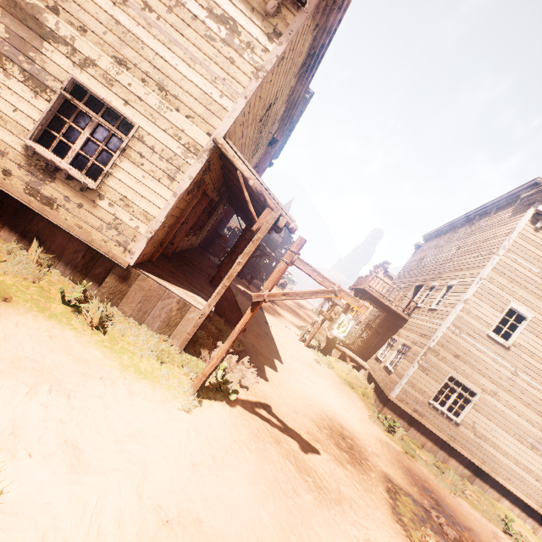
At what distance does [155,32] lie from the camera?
16.6ft

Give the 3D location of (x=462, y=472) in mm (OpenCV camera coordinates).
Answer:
(8140, 8535, 11500)

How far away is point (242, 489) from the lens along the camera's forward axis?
370 cm

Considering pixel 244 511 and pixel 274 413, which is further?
pixel 274 413

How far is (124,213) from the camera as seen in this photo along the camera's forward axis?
5402 mm

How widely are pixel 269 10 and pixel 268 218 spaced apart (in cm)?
392

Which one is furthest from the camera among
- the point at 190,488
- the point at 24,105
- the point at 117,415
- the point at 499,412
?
the point at 499,412

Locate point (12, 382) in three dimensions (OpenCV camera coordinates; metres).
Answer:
(-2.81, 1.21, 2.94)

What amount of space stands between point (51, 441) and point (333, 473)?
5031 millimetres

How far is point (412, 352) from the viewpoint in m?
12.9

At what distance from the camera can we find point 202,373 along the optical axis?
4.75 metres

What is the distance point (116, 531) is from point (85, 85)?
6594mm

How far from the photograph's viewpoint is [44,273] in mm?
5164

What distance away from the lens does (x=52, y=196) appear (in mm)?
5184

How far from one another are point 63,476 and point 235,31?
7.17 metres

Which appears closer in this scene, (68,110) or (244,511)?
(244,511)

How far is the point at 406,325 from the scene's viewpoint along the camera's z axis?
15.6 metres

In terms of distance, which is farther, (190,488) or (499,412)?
(499,412)

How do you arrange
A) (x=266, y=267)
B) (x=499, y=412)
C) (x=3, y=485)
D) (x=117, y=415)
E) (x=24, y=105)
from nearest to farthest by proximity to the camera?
(x=3, y=485) → (x=117, y=415) → (x=24, y=105) → (x=499, y=412) → (x=266, y=267)

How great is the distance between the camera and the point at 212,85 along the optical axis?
531cm

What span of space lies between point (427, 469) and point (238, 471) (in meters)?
9.11

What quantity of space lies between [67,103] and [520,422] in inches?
713

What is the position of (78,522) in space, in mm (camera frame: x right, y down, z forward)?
(-1625, 2117, 2285)
